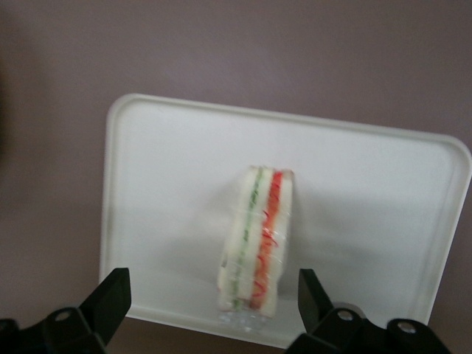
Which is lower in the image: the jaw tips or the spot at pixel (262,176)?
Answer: the jaw tips
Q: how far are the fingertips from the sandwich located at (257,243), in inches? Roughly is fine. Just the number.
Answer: 4
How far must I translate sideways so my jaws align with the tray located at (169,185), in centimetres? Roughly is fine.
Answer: left by 6
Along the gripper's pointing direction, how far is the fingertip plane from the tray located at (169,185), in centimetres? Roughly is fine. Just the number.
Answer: 17
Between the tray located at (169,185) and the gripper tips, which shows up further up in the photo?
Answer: the tray located at (169,185)
